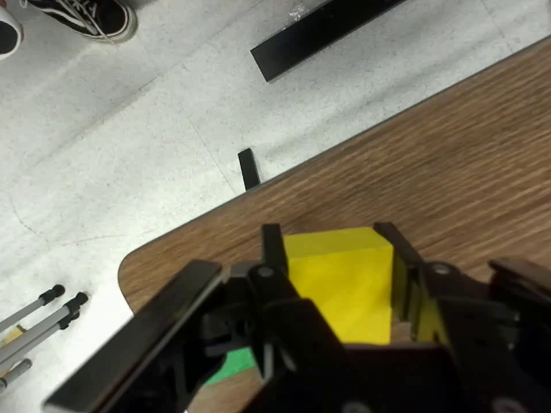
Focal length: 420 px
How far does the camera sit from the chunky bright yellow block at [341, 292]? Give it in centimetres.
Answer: 14.5
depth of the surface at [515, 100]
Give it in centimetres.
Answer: 19.0
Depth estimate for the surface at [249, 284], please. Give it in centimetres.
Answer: 12.1
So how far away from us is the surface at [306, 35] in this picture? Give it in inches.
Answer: 32.9
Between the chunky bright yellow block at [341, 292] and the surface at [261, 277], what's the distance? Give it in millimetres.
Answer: 36
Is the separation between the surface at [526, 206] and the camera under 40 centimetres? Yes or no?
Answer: yes
